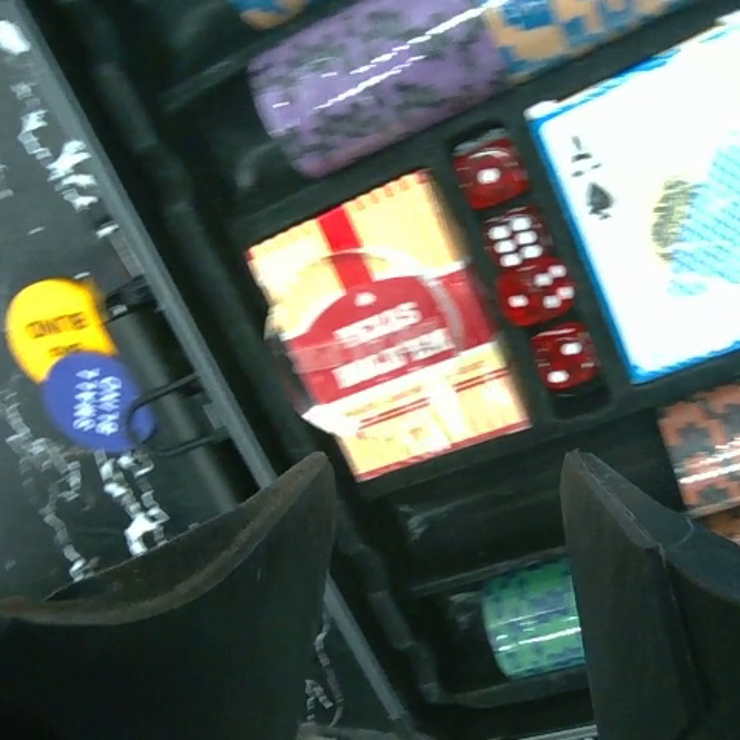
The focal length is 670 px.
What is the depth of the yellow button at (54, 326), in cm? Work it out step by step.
Actual size ≈ 3.2 cm
Edges: (37, 282), (66, 355)
Size in pixels = √((66 − 37)² + (355 − 282)²) = 79 px
Distance from the camera = focal length × actual size ÷ size in pixels = 670 × 3.2 ÷ 79 = 27.1 cm
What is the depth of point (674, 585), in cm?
7.6
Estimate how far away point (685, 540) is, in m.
0.091
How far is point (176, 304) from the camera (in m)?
0.210
